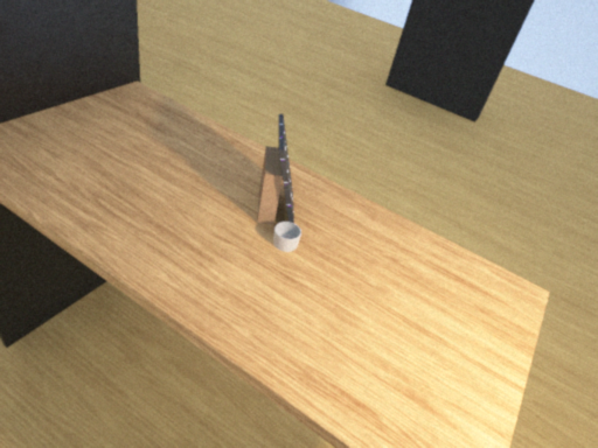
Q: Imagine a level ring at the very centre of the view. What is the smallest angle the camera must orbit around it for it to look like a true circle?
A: 51 deg
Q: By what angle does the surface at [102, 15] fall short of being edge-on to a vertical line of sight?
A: 0 deg
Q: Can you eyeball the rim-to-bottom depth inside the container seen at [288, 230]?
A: 3.0 cm
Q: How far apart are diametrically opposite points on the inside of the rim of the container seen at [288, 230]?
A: 5.0 cm
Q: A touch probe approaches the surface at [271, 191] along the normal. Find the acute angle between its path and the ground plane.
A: 0 deg
